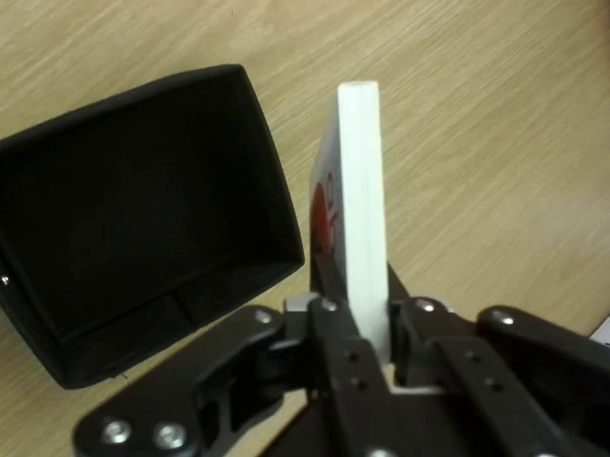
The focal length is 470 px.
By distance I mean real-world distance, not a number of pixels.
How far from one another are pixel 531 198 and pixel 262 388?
0.463m

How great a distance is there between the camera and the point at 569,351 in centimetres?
11.1

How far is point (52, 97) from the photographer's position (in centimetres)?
26.8

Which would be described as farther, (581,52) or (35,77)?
(581,52)

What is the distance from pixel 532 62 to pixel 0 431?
53.6 cm

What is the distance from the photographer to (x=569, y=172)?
529 mm

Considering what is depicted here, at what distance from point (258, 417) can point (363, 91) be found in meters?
0.098

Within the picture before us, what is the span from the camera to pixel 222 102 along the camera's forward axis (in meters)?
0.287

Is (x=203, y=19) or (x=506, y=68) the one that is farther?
(x=506, y=68)

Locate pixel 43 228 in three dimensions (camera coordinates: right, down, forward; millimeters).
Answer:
(-161, 0, 277)

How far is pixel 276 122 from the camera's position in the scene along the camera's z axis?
1.130ft

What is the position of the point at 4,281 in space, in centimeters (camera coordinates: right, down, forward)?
(-15.3, 2.7, 22.7)

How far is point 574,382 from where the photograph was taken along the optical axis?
0.356 feet

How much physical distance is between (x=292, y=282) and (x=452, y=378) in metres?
0.291

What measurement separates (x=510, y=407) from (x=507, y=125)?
43.3cm

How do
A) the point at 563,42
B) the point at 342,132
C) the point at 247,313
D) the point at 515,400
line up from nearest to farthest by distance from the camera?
1. the point at 515,400
2. the point at 247,313
3. the point at 342,132
4. the point at 563,42

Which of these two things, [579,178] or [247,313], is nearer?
[247,313]

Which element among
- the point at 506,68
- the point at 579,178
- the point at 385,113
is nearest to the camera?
the point at 385,113

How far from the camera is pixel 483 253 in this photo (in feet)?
1.608

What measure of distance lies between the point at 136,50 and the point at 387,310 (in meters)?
0.237

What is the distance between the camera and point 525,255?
52.4 cm

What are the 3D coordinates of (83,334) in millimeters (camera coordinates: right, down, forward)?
(-144, 69, 293)

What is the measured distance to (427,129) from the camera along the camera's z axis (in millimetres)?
417
